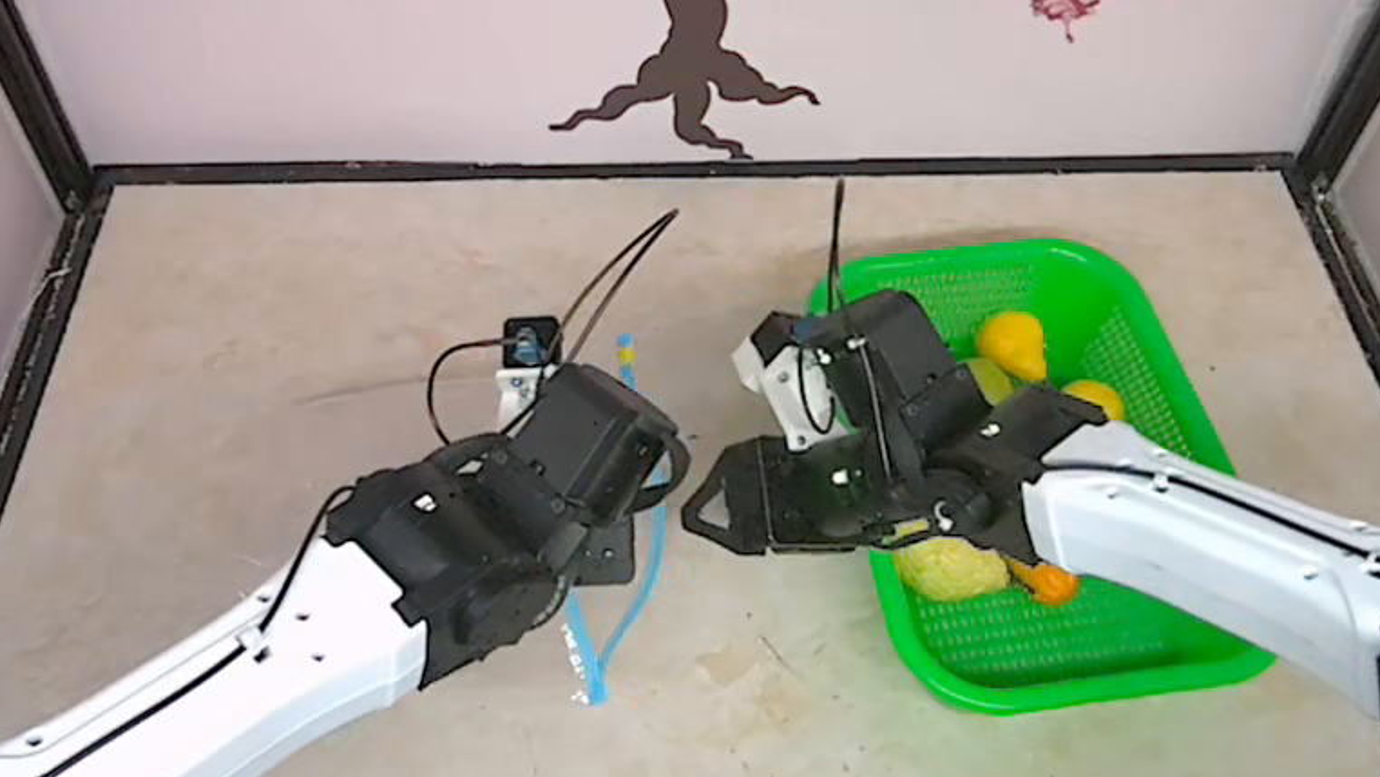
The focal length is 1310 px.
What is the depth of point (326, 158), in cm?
128.5
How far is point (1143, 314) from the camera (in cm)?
101.5
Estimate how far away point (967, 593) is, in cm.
91.7
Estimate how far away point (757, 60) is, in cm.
120.3
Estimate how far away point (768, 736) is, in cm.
90.6
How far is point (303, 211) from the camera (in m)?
1.225
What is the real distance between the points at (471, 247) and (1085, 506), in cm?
70.5
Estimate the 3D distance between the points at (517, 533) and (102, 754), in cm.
19.9
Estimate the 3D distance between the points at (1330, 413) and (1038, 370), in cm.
24.6
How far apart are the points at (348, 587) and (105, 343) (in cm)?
69.6
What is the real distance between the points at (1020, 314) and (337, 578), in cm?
68.6
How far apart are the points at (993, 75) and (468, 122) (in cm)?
49.5
